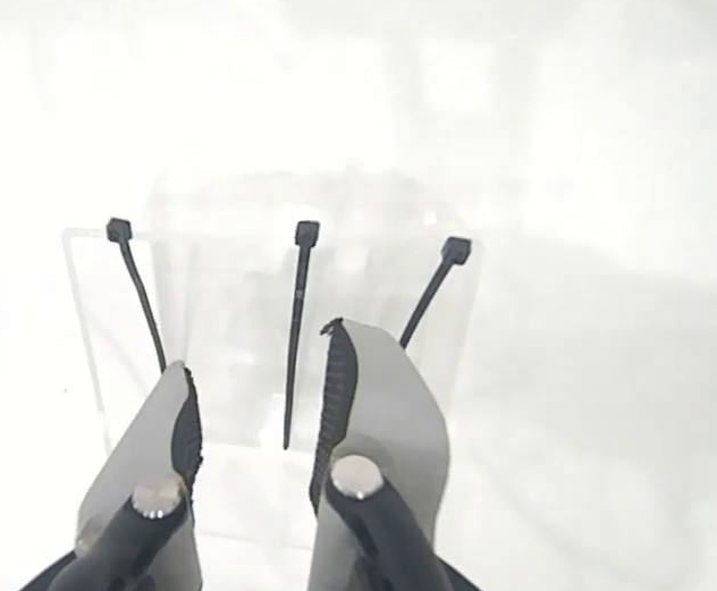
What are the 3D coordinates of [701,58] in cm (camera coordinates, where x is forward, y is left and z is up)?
(13.8, -7.2, 5.0)

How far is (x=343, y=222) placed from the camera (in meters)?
0.151

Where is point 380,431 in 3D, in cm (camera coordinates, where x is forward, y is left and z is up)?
(8.4, -0.4, -2.3)

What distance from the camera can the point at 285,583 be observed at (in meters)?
0.201

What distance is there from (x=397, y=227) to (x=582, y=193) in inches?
1.79

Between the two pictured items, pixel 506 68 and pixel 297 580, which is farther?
pixel 297 580

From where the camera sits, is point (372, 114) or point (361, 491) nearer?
point (361, 491)

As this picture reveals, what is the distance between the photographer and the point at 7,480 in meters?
0.190

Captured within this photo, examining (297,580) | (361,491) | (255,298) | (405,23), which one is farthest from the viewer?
(297,580)

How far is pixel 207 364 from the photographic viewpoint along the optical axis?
0.168 m

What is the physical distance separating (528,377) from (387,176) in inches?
2.93

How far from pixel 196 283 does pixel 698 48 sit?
133 mm

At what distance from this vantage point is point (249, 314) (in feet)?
0.529

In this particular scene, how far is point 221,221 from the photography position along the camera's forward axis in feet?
0.497

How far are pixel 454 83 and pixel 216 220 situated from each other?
0.070 metres

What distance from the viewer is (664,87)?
0.459ft

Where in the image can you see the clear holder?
(93, 314)

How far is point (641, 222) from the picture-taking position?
0.494ft
